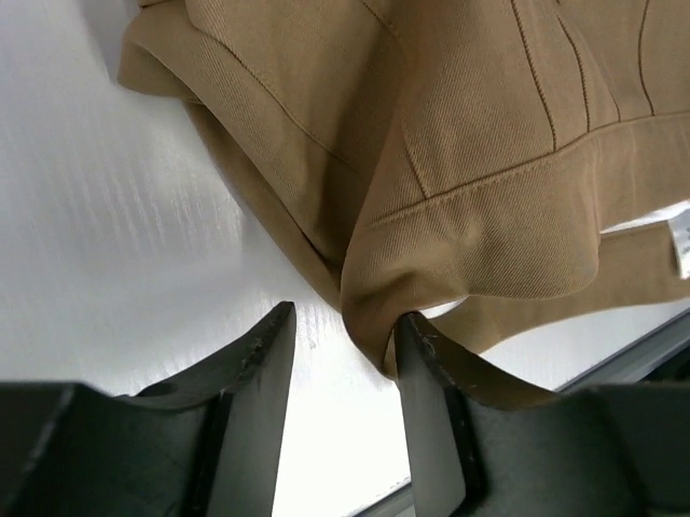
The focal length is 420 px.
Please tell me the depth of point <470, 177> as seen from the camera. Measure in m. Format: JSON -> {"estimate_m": 0.122}
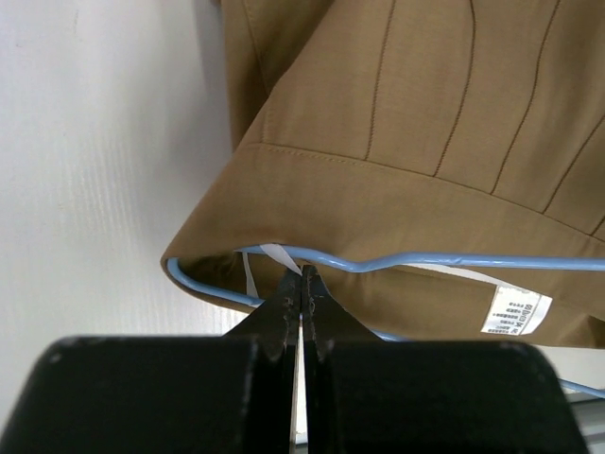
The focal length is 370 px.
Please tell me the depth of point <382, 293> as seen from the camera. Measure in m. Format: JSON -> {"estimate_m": 0.214}
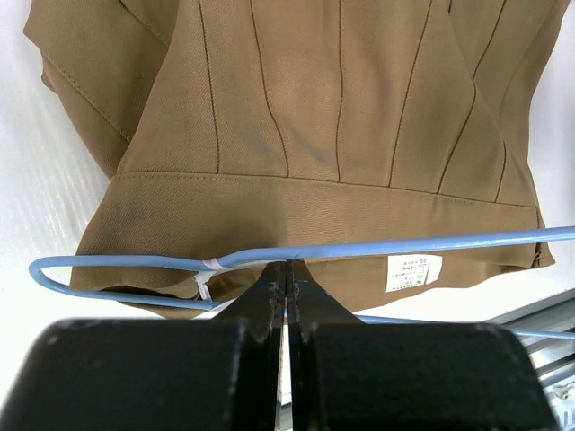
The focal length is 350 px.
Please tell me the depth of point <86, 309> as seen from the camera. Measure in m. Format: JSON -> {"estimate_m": 0.199}
